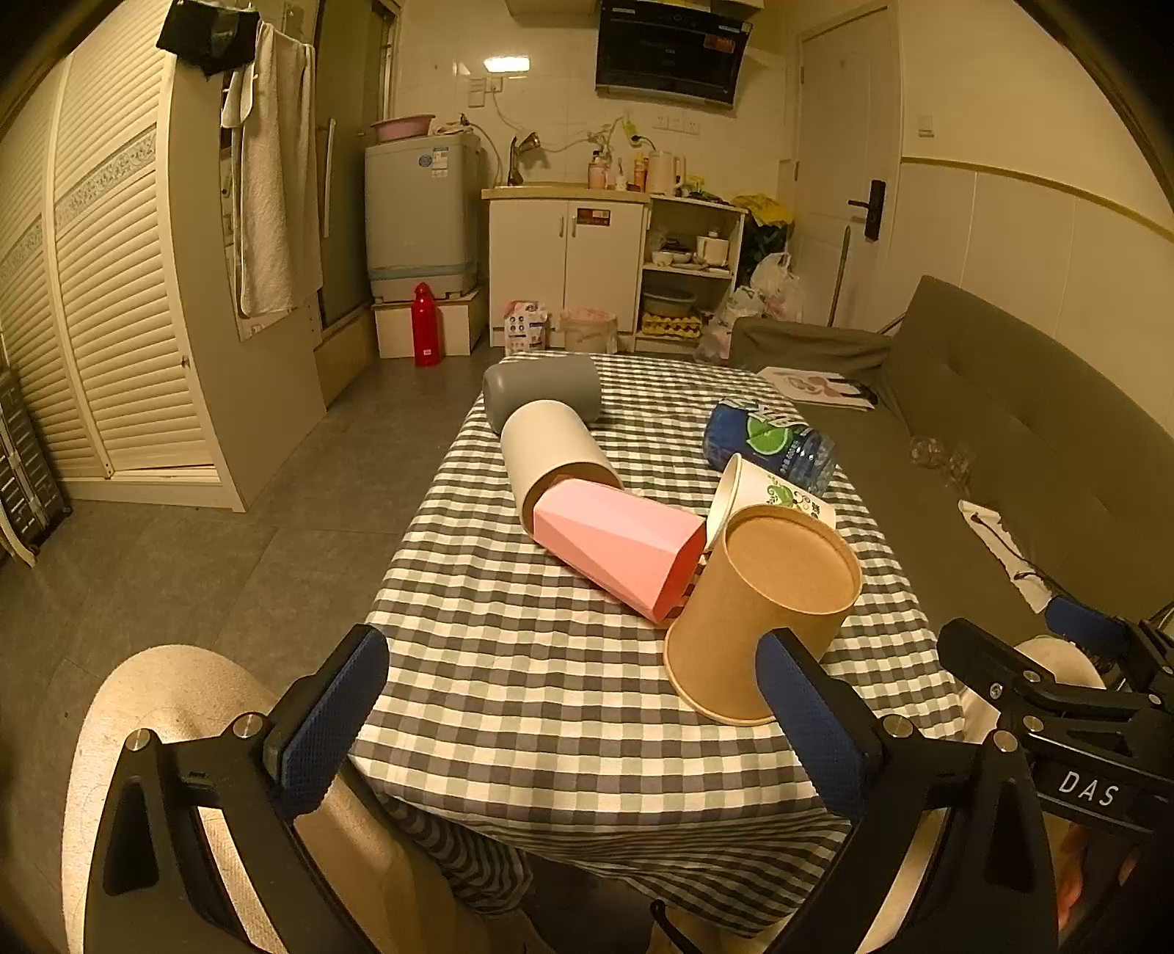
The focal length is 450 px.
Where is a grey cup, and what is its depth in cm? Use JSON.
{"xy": [543, 388], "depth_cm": 40.5}
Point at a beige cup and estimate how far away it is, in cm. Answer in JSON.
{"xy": [555, 452], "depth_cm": 28.9}
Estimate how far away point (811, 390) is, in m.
1.115
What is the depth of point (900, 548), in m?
0.636
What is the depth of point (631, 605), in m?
0.252
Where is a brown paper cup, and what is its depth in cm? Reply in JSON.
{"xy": [763, 609], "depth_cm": 17.3}
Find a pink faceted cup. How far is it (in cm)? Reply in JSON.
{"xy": [616, 547], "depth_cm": 25.0}
